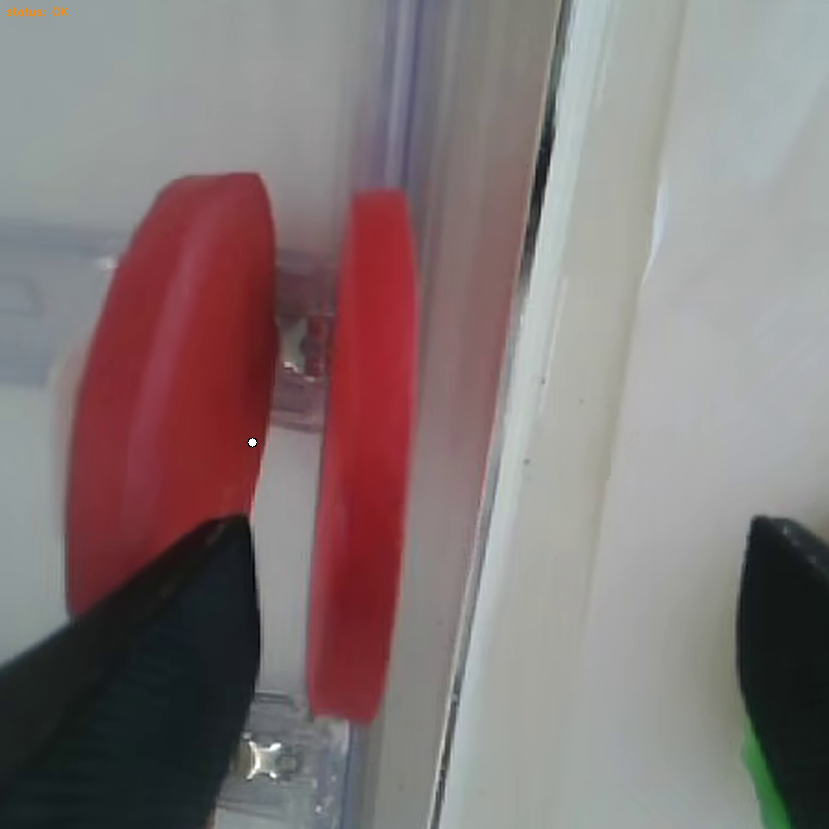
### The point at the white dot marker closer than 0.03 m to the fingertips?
nope

